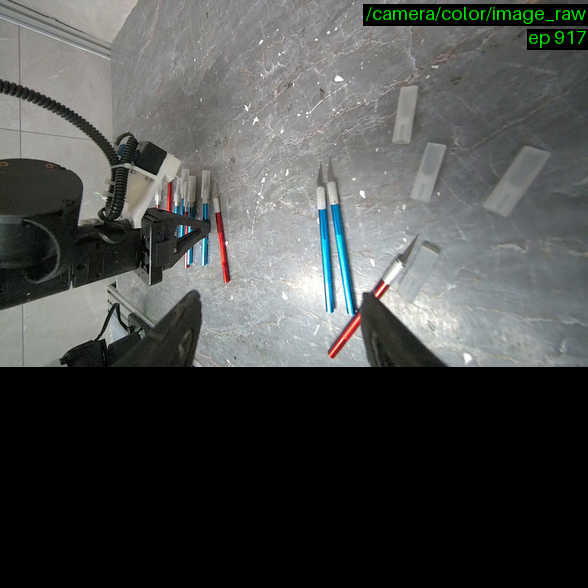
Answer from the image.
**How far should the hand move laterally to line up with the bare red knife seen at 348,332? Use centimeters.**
right by 6.0 cm

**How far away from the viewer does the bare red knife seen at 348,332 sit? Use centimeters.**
roughly 19.1 cm

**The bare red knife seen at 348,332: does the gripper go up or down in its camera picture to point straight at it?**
down

